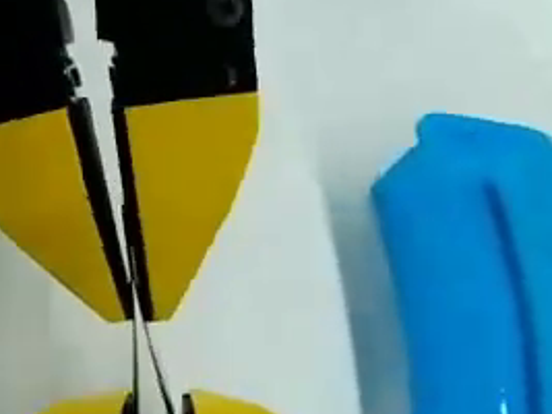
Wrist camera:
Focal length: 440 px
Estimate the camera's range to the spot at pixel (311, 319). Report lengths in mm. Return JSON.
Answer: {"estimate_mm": 167}
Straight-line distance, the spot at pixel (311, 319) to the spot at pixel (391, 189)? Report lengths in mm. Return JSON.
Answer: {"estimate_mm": 67}
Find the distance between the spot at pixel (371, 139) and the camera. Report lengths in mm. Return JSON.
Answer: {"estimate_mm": 221}
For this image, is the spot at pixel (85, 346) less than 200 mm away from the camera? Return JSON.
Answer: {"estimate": true}
